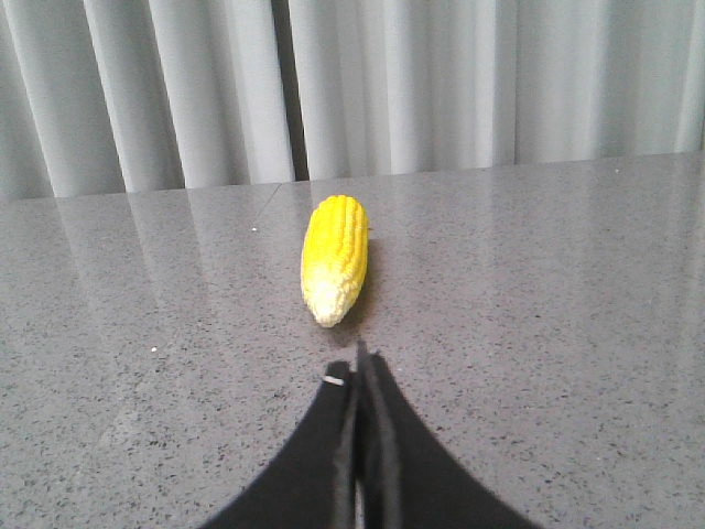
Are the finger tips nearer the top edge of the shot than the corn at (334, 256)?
No.

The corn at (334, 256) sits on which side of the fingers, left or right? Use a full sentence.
Relative to the end effector, the corn at (334, 256) falls on the left.

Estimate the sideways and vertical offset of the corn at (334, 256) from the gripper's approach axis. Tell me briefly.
Shift 1.5 cm left and 5.7 cm down.

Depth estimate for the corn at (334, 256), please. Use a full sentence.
Along the camera's viewing axis, the corn at (334, 256) is 35.6 cm out.

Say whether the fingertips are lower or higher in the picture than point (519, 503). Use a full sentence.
The fingertips are higher in the picture.

